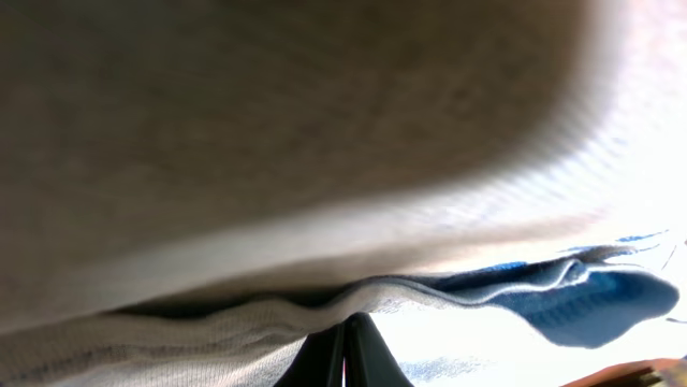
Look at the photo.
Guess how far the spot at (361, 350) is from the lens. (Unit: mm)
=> 65 millimetres
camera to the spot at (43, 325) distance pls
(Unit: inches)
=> 2.8 inches
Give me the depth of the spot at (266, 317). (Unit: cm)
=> 8.5 centimetres
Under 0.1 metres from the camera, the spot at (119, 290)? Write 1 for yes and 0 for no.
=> 1
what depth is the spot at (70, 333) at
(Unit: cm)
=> 7.5 centimetres
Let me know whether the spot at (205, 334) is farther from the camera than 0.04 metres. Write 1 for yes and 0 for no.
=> 1
